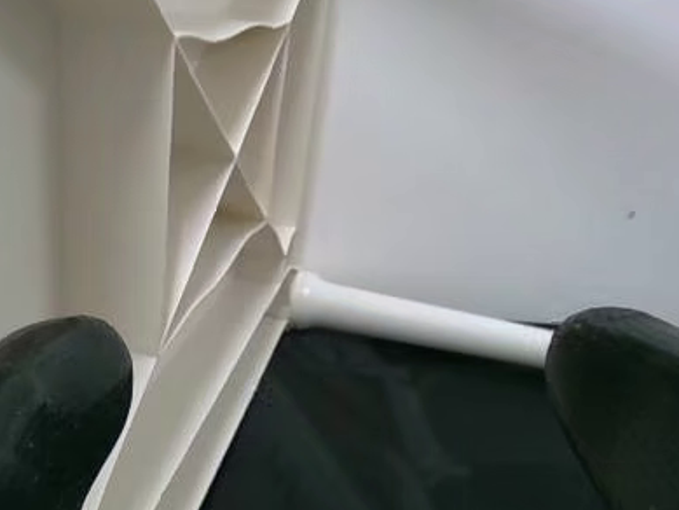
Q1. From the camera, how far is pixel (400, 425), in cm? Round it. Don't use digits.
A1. Fifty-one centimetres.

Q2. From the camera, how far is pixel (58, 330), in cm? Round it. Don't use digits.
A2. Eight centimetres.

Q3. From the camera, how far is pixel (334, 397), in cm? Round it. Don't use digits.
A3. Fifty-three centimetres.

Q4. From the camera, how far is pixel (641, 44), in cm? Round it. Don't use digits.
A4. Fifty-nine centimetres.

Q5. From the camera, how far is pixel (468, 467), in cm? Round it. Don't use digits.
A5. Forty-nine centimetres.

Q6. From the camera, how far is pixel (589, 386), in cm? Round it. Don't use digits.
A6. Nine centimetres.

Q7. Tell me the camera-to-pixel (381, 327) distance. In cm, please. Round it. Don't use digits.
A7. Fifty-nine centimetres.

